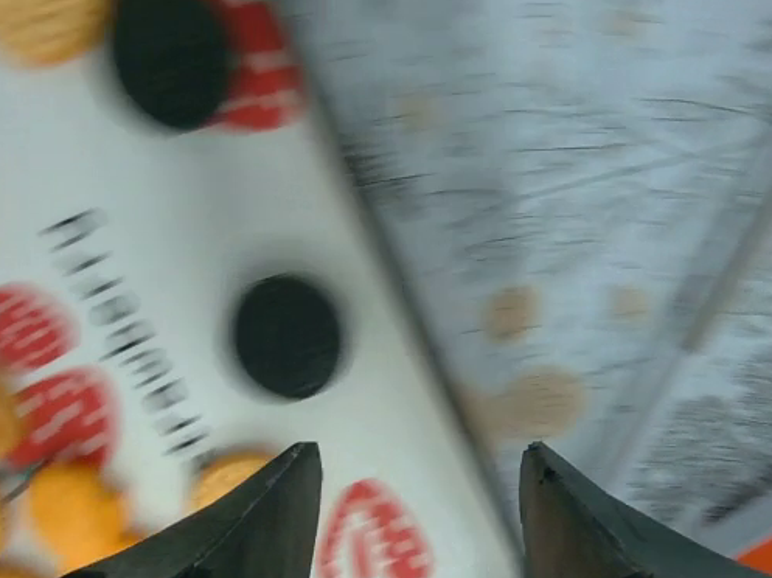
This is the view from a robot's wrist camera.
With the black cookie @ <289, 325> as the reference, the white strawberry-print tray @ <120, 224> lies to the left in the picture.
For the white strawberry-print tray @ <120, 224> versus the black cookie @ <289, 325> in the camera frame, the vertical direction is up.
